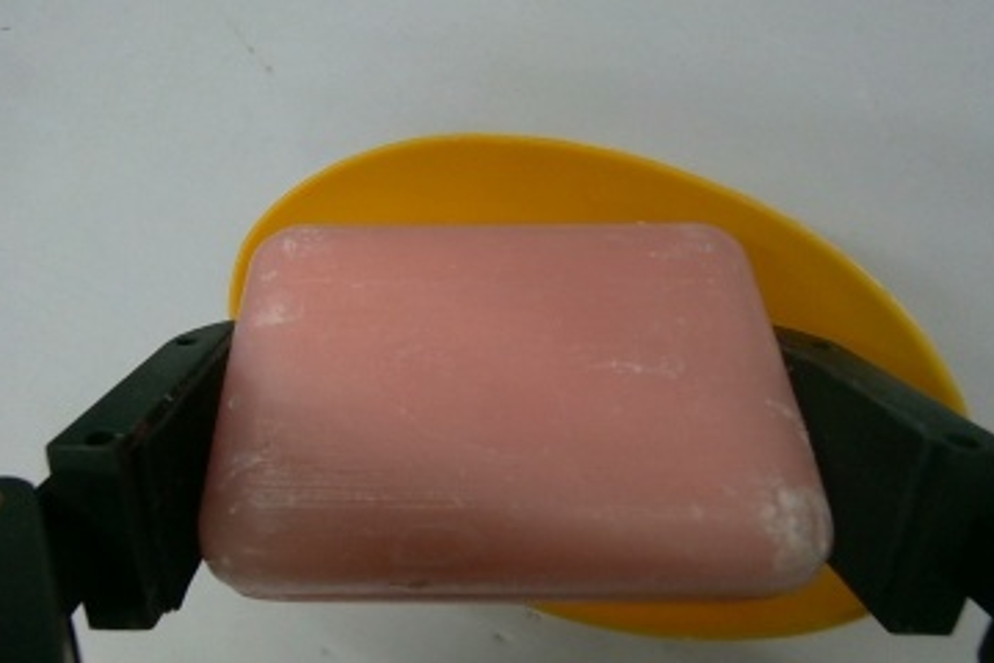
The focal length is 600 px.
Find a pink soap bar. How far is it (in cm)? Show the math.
Position in the image: (512, 432)
Endpoints: (222, 411), (796, 411)
Size in pixels = 796 − 222 = 574 px
Actual size ≈ 7.0 cm
Distance from the camera = focal length × actual size / size in pixels = 600 × 7.0 / 574 = 7.3 cm
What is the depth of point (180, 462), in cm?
7.4
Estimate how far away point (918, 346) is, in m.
0.08
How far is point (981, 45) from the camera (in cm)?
14.3
